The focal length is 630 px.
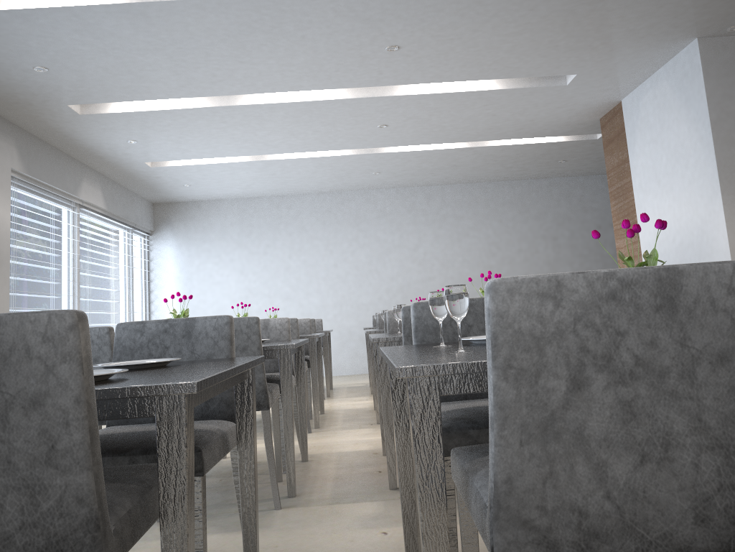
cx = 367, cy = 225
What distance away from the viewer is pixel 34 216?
5.77 metres

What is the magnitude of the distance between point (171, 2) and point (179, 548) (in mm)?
3094

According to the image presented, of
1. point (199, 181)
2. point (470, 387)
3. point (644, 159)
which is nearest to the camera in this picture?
point (470, 387)

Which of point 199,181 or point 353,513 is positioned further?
point 199,181

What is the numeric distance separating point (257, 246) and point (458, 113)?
3987 millimetres

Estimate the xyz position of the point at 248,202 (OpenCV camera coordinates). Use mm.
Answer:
(-1651, -328, 8818)

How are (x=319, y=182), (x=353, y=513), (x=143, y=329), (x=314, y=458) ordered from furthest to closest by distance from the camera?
(x=319, y=182)
(x=314, y=458)
(x=353, y=513)
(x=143, y=329)

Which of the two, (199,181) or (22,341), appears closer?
(22,341)

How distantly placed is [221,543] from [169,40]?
294cm

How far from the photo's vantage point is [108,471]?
122 centimetres

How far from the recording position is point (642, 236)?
5.47m

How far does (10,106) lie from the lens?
4.82m

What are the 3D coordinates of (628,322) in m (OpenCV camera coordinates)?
(0.35, 0.13, 0.86)

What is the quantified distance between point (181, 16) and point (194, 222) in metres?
5.41

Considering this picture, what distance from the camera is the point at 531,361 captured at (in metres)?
0.87

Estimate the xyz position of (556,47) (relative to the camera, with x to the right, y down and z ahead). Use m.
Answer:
(1.33, -1.25, 4.45)

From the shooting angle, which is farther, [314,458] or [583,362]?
[314,458]

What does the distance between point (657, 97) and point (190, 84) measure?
363 cm

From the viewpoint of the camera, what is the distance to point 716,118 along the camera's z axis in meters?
4.36

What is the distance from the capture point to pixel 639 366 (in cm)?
86

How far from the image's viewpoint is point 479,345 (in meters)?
1.54

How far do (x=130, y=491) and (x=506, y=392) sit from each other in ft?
2.23

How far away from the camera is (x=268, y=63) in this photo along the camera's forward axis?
14.3ft
